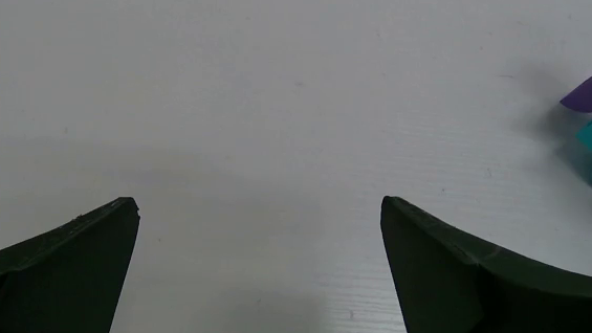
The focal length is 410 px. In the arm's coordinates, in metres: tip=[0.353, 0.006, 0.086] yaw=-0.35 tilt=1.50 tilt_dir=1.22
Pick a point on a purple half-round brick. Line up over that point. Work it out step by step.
Purple half-round brick: at (587, 97)
Where the gripper would land: (257, 275)
Gap right in the image ≈ 0.208 m
Gap up in the image ≈ 0.108 m
Image right, in the arm's axes = (cos(yaw), sin(yaw)) = (cos(-0.35), sin(-0.35)) = (0.939, -0.343)
Image up, in the arm's axes = (-sin(yaw), cos(yaw)) = (0.343, 0.939)
Move = gap right · image right + gap up · image up = 0.208 · (0.939, -0.343) + 0.108 · (0.343, 0.939) = (0.232, 0.030) m
New position = tip + move = (0.353, 0.006) + (0.232, 0.030) = (0.585, 0.036) m
Length of the move = √(0.232² + 0.030²) = 0.234 m
Lined up already (within 0.02 m)? 0.234 ≥ 0.02, so no
